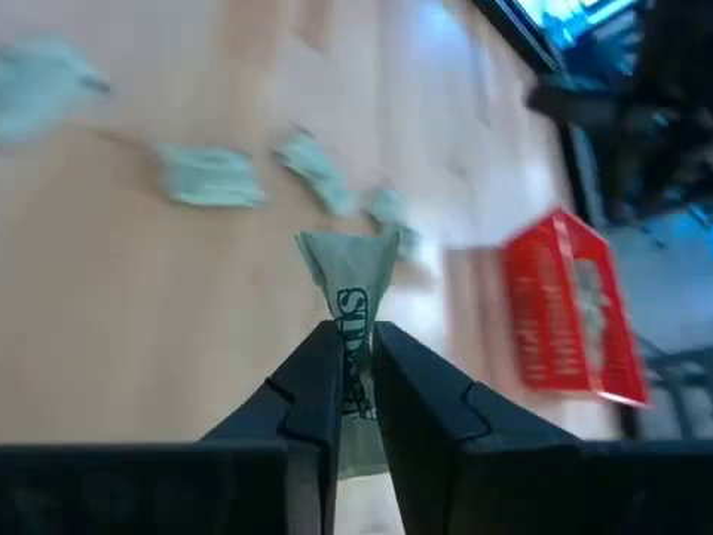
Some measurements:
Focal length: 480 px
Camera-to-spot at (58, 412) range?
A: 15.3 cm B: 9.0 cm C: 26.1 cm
A

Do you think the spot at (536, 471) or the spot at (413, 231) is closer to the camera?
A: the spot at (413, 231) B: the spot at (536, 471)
B

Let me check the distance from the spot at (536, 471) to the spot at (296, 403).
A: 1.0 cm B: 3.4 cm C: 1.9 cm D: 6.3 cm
B

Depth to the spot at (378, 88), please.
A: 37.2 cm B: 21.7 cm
A

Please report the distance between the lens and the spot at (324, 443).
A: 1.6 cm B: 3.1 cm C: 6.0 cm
C

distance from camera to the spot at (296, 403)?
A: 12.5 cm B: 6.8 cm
B

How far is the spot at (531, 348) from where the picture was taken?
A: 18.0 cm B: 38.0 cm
B

